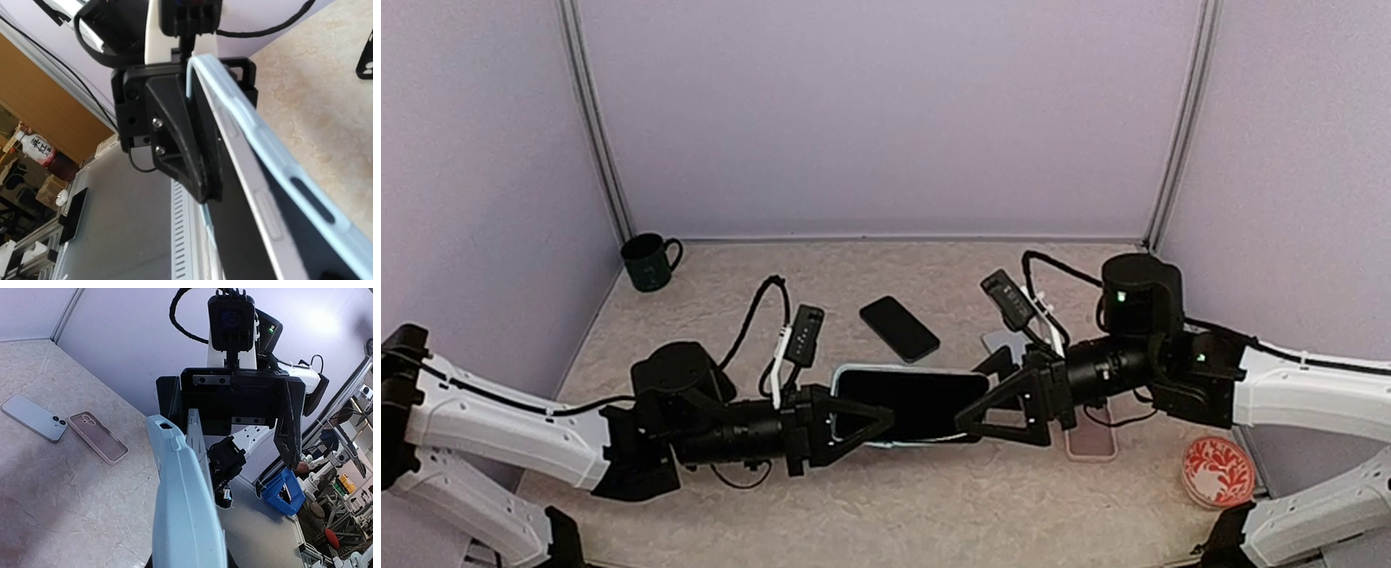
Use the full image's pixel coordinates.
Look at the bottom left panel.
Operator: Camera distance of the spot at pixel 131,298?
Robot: 609 millimeters
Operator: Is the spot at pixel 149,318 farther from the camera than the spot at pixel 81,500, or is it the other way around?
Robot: the spot at pixel 149,318
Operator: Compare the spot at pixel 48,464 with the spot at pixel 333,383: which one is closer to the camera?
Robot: the spot at pixel 48,464
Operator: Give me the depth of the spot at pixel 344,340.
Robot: 535 millimeters
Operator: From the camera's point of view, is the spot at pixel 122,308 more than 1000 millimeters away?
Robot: nope
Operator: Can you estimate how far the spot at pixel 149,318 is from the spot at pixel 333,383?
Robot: 681 millimeters
